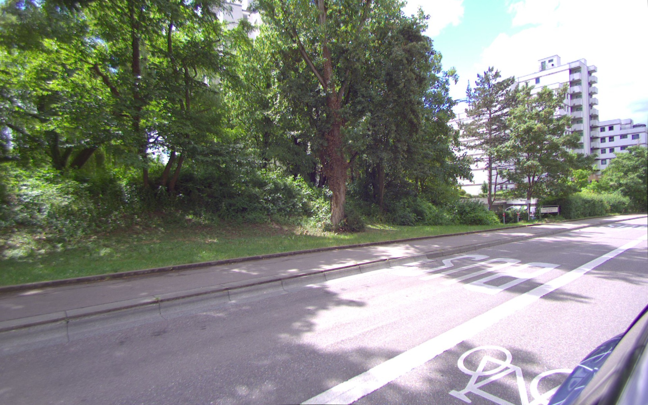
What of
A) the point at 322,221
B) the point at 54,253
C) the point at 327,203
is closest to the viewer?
the point at 54,253

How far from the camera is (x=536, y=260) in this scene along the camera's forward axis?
835cm

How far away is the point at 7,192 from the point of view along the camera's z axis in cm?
1042

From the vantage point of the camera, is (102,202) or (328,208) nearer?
(102,202)

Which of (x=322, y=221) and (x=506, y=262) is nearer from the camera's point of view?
(x=506, y=262)

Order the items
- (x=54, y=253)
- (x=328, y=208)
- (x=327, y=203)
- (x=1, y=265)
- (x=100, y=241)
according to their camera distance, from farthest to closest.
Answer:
1. (x=327, y=203)
2. (x=328, y=208)
3. (x=100, y=241)
4. (x=54, y=253)
5. (x=1, y=265)

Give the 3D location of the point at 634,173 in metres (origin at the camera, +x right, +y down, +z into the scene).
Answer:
(34.33, -2.61, 36.50)

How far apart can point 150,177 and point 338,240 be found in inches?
325

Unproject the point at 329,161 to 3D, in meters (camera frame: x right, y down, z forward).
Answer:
(0.40, -1.42, 13.38)

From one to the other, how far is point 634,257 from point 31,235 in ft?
52.8

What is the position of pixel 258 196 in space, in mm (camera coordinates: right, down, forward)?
(-2700, -86, 14707)

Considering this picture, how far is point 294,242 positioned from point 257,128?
1236 centimetres

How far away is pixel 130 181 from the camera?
13615 mm

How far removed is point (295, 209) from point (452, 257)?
766cm

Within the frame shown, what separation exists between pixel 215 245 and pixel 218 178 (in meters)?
6.83

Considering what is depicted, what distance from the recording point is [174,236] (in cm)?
1052

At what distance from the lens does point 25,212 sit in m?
9.82

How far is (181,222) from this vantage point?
1160 centimetres

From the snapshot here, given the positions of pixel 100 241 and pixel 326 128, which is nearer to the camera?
pixel 100 241

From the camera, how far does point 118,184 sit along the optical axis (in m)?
12.5

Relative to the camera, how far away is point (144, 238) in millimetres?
10021

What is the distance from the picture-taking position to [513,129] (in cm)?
2470

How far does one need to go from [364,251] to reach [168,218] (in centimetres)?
708
